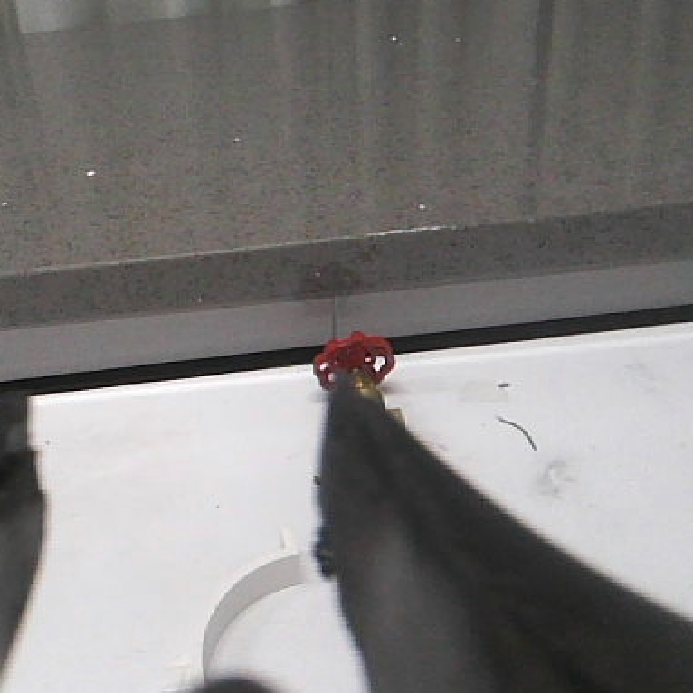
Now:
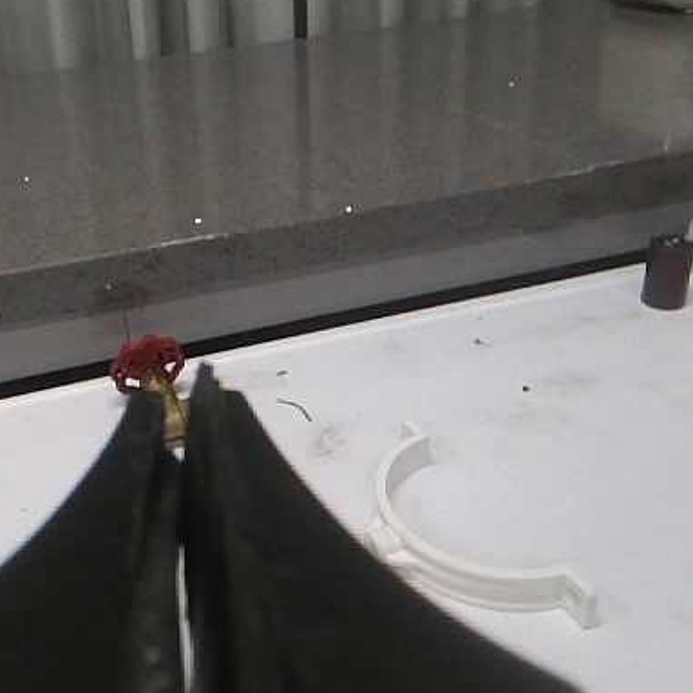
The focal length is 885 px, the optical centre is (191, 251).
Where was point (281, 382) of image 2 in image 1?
[502, 397]
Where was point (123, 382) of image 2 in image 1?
[326, 377]
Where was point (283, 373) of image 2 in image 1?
[505, 386]
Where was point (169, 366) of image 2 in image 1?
[377, 365]
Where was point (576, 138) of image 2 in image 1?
out of view
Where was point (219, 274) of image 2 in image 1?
[442, 268]
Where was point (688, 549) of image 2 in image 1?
out of view
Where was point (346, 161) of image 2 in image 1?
[601, 142]
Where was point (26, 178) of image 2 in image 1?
[237, 138]
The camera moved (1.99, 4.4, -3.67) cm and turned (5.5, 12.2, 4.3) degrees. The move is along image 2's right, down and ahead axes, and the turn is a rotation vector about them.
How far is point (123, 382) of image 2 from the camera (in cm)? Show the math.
Match in image 1: (326, 377)
Lens distortion: small
Without the rotation = (326, 377) rotated by (-5.5, -12.2, -4.3) degrees = (150, 460)
Shift in y = 460 - 382 = 78 px
Pixels from centre = 460 - 251 = 209 px
Depth = (focal length × move down - pixels from centre × move ahead) / shift = (885 × 4.4 - 209 × (-3.67)) / 78 = (3894 - (-767.03)) / 78 = 4661.03 / 78 = 59.8 cm
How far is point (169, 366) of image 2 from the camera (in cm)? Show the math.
Match in image 1: (377, 365)
Lens distortion: small
Without the rotation = (377, 365) rotated by (-5.5, -12.2, -4.3) degrees = (198, 442)
Shift in y = 442 - 366 = 76 px
Pixels from centre = 442 - 251 = 191 px
Depth = (focal length × move down - pixels from centre × move ahead) / shift = (885 × 4.4 - 191 × (-3.67)) / 76 = (3894 - (-700.97)) / 76 = 4594.97 / 76 = 60.5 cm
